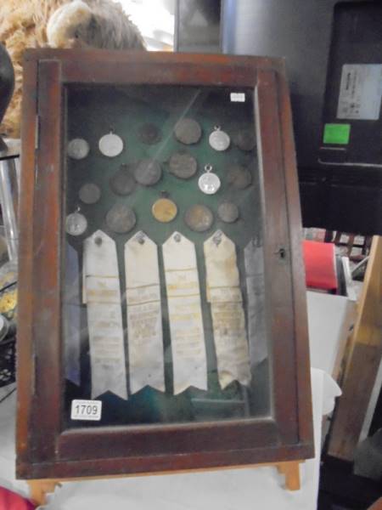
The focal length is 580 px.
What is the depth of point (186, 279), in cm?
82.3
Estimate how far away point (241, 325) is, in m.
0.829
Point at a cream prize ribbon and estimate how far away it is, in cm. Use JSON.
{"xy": [104, 315], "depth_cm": 80.4}
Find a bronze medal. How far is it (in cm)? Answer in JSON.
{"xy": [122, 181], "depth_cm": 82.4}
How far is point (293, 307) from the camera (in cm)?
76.5
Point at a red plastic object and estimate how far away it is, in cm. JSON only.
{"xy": [320, 265], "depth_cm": 130.3}
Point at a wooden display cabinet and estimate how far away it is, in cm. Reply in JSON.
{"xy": [258, 223], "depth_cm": 80.9}
